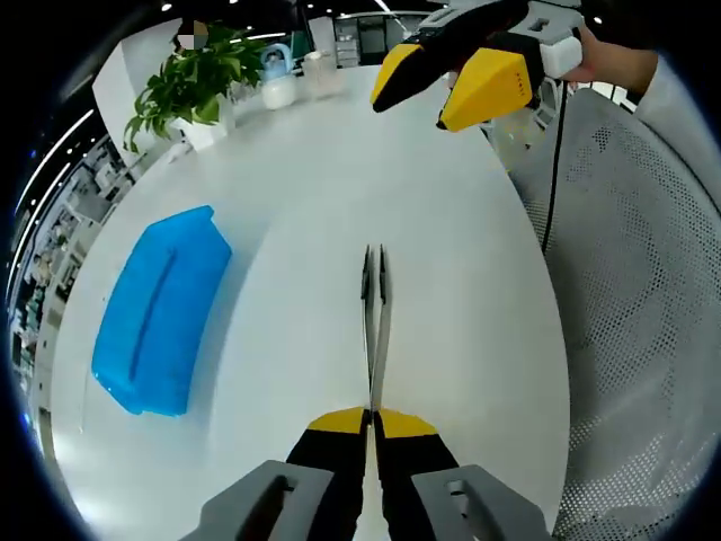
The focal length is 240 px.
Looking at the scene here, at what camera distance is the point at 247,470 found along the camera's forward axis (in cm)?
10.5

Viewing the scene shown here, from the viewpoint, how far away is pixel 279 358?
144mm

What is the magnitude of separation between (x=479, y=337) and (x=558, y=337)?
66 mm

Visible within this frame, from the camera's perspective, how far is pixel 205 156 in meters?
0.373

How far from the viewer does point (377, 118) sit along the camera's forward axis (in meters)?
0.329

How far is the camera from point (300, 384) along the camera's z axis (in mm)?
134

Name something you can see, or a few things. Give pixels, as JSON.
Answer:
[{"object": "container", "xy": [159, 310]}]

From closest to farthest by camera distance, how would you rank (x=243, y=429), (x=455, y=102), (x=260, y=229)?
(x=455, y=102) → (x=243, y=429) → (x=260, y=229)

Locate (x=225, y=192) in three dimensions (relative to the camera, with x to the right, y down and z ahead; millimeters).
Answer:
(-200, -133, 259)

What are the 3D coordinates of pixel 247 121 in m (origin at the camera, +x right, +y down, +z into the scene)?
(-0.342, -0.460, 0.459)

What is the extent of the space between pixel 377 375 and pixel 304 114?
1.714 feet

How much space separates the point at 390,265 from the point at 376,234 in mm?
32

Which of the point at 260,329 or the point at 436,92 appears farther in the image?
the point at 436,92

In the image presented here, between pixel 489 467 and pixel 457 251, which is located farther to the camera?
pixel 457 251

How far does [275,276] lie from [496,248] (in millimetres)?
179

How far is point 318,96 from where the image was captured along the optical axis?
449 millimetres

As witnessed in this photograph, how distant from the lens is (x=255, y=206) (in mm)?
229

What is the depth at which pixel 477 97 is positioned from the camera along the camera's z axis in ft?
0.199
